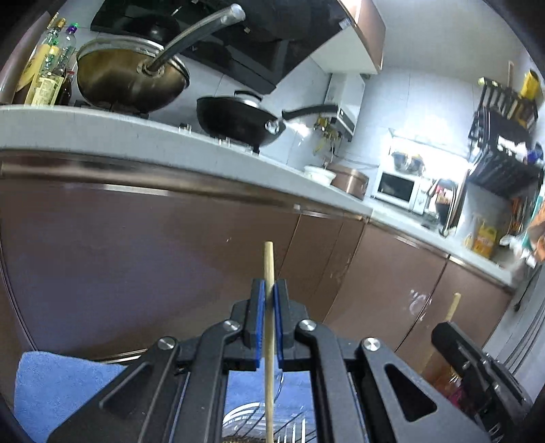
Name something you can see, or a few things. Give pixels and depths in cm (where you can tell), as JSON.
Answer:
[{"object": "clear ribbed glass holder", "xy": [252, 423]}, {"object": "white counter", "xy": [170, 143], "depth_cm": 20.8}, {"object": "wooden chopstick", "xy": [269, 341], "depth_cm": 11.0}, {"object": "blue table cloth", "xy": [61, 385]}]

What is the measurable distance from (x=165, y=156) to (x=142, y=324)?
0.261 meters

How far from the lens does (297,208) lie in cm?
45.5

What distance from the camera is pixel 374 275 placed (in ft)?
2.926

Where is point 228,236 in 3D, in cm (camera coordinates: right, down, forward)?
(-6.8, 1.2, 34.1)

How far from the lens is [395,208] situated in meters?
1.281

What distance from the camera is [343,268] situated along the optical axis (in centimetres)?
90.7

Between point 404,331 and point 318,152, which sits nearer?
point 404,331

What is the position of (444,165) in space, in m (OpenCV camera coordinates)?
(1.279, -0.471, 1.082)

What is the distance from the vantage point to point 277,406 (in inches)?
9.50

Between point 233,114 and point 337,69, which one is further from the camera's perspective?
point 337,69

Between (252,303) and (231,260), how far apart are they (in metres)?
0.278

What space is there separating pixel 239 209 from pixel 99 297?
0.258m

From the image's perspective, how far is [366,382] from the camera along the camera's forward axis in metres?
0.052

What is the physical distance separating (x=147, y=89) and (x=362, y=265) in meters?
1.053

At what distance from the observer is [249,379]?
28.4 cm

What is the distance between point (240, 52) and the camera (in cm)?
61.3

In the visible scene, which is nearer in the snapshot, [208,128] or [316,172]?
[208,128]
